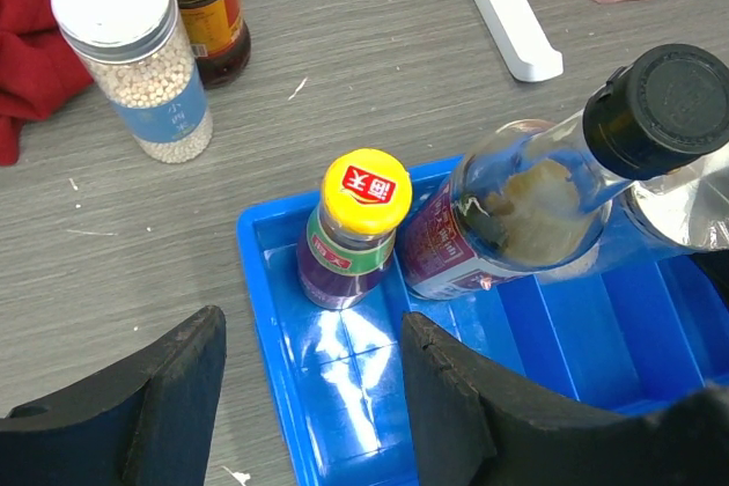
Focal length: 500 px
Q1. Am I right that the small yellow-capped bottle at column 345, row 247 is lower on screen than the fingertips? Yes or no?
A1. No.

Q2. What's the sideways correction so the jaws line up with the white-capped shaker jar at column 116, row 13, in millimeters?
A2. Best guess: 95 mm left.

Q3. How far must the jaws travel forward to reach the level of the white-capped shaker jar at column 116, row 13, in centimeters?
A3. Looks like 16.1 cm.

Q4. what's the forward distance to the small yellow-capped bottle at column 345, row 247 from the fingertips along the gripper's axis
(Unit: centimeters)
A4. Close to 5.4 cm.

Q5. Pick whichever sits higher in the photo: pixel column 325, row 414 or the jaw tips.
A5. The jaw tips are higher in the photo.

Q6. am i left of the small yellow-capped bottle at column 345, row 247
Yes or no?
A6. Yes.

